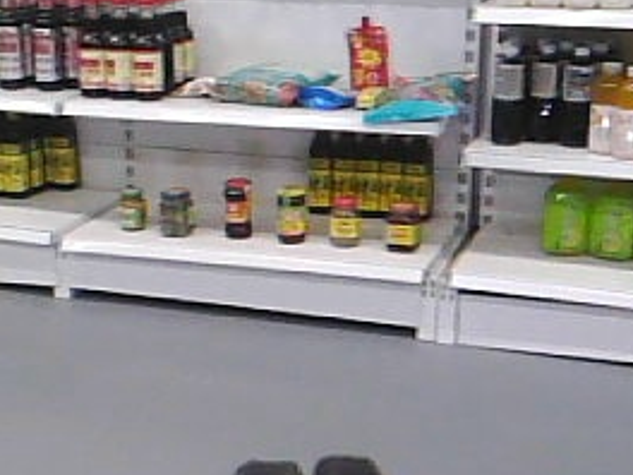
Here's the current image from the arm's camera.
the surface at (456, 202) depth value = 2.83 m
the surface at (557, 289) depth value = 2.44 m
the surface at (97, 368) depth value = 2.42 m
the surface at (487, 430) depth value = 2.16 m
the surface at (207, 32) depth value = 2.93 m
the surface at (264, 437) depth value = 2.13 m
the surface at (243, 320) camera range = 2.66 m
